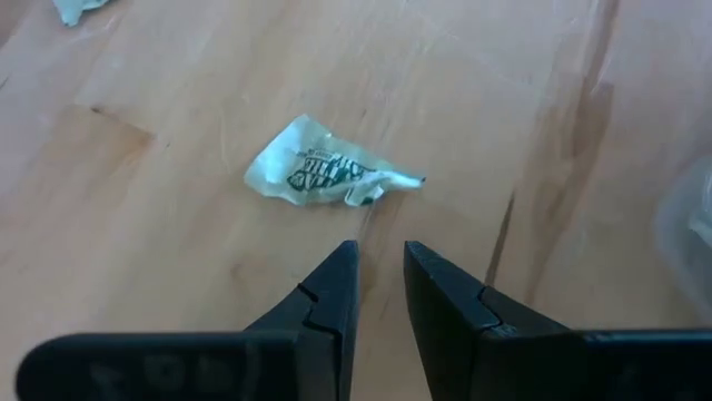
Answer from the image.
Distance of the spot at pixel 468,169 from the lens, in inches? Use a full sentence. The camera is separated from the spot at pixel 468,169 by 4.9 inches.
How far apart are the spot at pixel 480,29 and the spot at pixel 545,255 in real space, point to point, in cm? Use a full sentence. Between the spot at pixel 480,29 and the spot at pixel 545,255, the distance is 8.7 centimeters.
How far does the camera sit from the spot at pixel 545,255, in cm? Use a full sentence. The spot at pixel 545,255 is at a depth of 11.6 centimeters.
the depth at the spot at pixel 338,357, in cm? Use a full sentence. Looking through the camera, the spot at pixel 338,357 is about 6.0 centimeters away.
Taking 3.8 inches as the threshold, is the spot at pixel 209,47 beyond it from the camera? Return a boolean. True
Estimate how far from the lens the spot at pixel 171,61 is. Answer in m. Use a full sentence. The range from the camera to the spot at pixel 171,61 is 0.148 meters.
